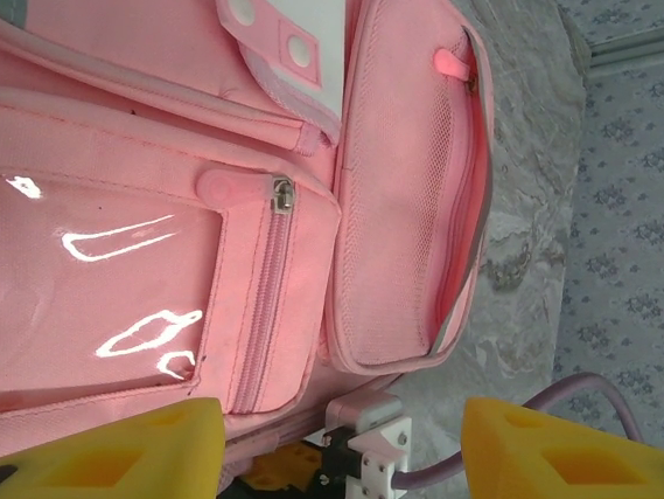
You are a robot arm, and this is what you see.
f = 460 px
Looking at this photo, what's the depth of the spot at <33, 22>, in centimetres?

About 13.1 cm

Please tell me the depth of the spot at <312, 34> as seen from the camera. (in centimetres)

About 20.4 cm

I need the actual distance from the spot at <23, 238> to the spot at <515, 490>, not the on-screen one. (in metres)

About 0.141 m

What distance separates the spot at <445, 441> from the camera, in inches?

About 20.7 in

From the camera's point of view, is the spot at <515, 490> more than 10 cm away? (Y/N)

N

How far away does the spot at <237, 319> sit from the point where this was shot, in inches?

About 7.4 in

